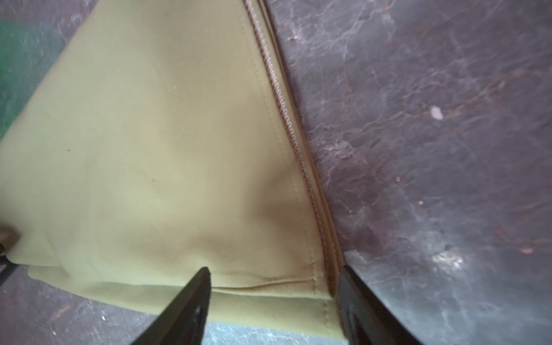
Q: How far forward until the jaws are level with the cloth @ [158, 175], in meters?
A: 0.059 meters
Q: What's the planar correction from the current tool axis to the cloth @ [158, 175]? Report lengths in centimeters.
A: Left 7.9 centimeters / up 2.1 centimeters
